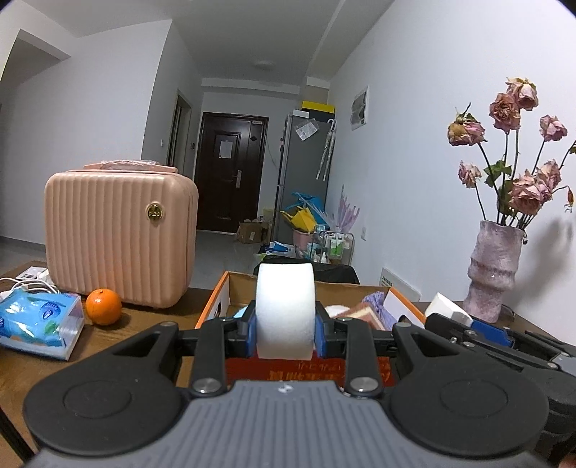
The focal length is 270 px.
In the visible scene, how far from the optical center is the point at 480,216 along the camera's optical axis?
78.9cm

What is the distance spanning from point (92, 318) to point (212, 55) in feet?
12.649

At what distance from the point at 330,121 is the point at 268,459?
3.171m

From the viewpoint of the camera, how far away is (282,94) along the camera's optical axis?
4.126 meters

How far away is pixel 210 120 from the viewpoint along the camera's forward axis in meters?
4.288

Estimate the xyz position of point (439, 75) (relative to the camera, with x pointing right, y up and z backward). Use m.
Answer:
(0.745, 0.811, -0.977)

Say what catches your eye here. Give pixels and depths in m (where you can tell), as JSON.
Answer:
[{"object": "pink case", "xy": [119, 237], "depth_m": 0.379}, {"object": "white foam roll", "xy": [284, 309], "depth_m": 0.127}, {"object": "orange cardboard box", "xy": [215, 306]}]

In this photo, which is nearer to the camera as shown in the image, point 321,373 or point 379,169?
point 321,373

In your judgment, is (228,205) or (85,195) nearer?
(85,195)

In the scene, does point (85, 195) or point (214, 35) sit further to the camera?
point (214, 35)

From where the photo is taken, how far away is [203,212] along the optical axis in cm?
464.7

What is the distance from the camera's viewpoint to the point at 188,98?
3.320 meters

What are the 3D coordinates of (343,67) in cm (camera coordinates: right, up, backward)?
(66.2, 200.7, -260.6)

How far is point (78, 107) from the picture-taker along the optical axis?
1.989 meters

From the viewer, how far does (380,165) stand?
5.534ft

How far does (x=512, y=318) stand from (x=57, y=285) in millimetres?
1073

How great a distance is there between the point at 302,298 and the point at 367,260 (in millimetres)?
1732

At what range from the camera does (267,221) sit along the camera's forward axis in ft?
14.853
